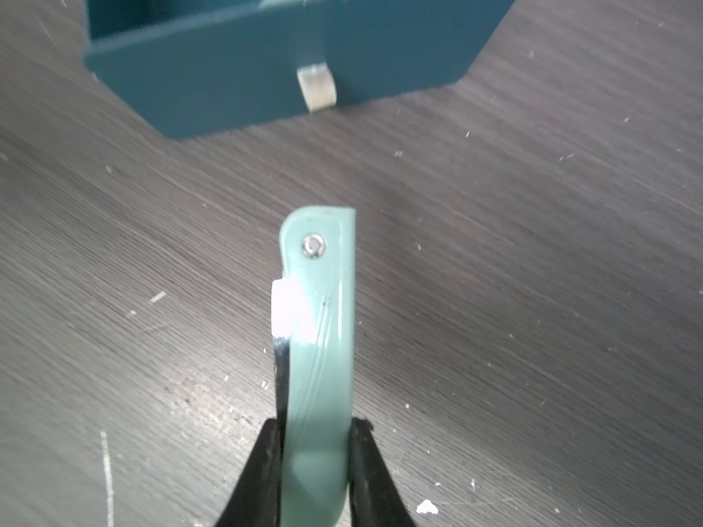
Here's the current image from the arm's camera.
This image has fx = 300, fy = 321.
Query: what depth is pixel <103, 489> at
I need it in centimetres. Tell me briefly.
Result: The camera is separated from pixel <103, 489> by 15.0 centimeters.
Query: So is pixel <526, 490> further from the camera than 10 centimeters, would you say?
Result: yes
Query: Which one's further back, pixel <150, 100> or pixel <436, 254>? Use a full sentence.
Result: When pixel <150, 100> and pixel <436, 254> are compared by camera distance, the farther is pixel <436, 254>.
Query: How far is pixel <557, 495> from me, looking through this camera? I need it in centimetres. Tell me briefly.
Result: The scene depth at pixel <557, 495> is 16.5 centimeters.
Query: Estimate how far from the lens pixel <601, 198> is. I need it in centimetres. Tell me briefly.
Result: Looking through the camera, pixel <601, 198> is about 18.4 centimeters away.
